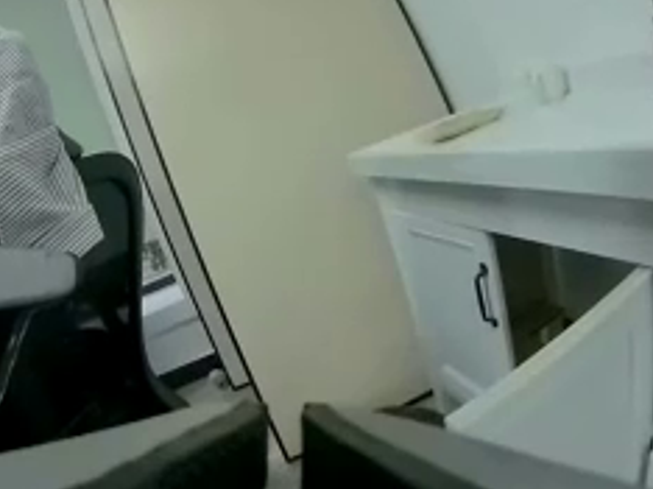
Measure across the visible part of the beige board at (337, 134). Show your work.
Actual span ≈ 85.4 cm
Edge pixels: (179, 197), (438, 94)
Span in the image = √((438 − 179)² + (197 − 94)²) = 279 px
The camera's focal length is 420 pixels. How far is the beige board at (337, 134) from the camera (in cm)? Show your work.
Depth = focal length × actual span / span in the image = 420 × 85.4 / 279 = 128.6 cm
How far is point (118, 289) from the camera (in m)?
0.620
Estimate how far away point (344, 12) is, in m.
1.268
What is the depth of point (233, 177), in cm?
117.8
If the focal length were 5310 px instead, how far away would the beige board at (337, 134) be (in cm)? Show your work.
Depth = focal length × actual span / span in the image = 5310 × 85.4 / 279 = 1625.4 cm
